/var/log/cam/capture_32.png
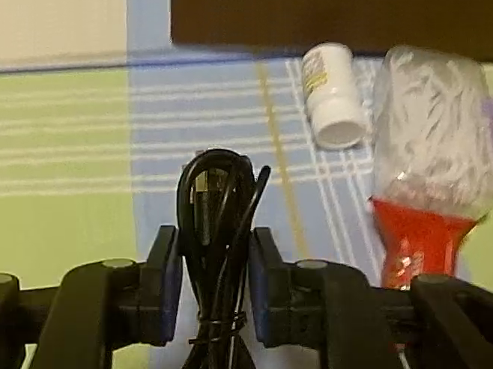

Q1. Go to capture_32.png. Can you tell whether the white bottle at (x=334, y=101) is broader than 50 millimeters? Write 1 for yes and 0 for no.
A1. 0

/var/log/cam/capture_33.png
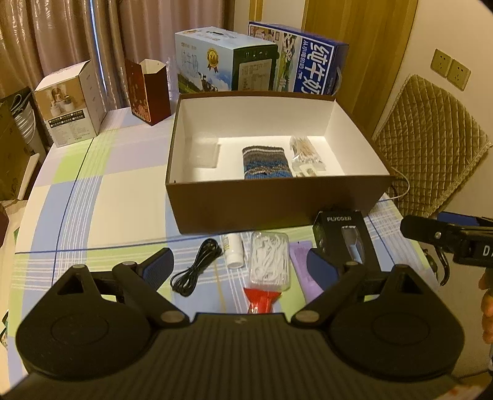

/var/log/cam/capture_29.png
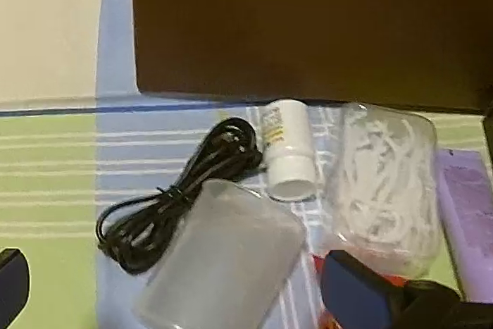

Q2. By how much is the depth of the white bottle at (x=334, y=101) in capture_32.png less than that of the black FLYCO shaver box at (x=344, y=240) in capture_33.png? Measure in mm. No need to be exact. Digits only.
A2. 54

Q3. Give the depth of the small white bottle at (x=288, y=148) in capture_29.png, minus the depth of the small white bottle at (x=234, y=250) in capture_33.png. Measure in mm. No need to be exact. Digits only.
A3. -63

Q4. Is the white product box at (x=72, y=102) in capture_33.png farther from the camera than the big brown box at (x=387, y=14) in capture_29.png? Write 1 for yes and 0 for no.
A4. 1

